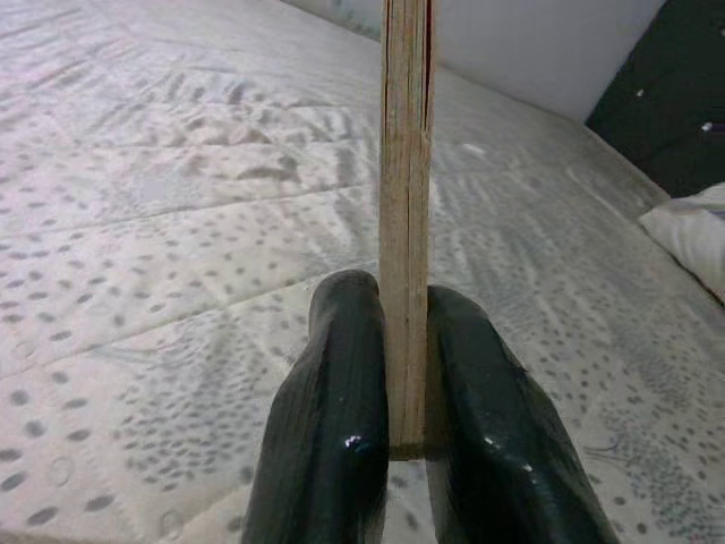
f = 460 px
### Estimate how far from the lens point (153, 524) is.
Around 0.180 m.

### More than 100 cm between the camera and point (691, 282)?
No.

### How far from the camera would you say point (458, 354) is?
Around 0.070 m.

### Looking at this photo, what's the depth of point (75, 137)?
Around 0.369 m.

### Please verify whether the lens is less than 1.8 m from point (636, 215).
Yes.

